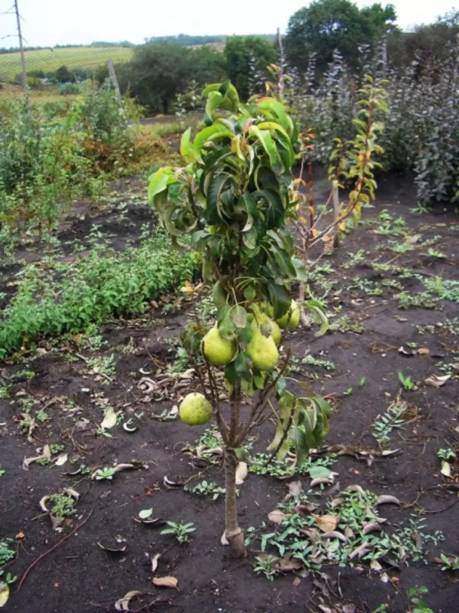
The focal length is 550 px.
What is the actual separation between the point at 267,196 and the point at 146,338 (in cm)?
284

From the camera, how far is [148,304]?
187 inches

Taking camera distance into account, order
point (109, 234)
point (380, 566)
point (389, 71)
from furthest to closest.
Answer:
point (389, 71) → point (109, 234) → point (380, 566)

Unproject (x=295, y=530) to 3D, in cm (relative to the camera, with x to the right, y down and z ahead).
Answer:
(29, 99, 246)

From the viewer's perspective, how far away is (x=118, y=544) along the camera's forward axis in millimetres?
2479

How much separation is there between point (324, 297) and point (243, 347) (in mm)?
3138

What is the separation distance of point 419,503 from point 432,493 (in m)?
0.10

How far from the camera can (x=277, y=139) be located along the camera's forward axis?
1.49 m

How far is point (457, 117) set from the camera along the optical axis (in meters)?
6.98

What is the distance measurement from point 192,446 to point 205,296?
6.42 feet

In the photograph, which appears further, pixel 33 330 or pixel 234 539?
pixel 33 330

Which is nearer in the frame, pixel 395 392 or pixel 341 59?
pixel 395 392

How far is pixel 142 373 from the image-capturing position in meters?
3.80

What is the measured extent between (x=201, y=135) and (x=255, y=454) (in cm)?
191

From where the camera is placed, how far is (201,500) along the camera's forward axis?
2.70 metres

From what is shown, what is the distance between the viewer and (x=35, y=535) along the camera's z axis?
257 centimetres

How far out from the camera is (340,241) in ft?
19.9

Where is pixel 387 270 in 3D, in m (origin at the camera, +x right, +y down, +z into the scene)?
(1.50, -0.34, 5.24)

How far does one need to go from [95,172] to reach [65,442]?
6.74m

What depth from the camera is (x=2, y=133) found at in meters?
8.17

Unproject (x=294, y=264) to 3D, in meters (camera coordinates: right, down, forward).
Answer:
(0.21, -0.14, 1.81)

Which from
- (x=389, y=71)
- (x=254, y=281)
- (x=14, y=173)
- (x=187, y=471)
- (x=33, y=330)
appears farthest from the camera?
(x=389, y=71)
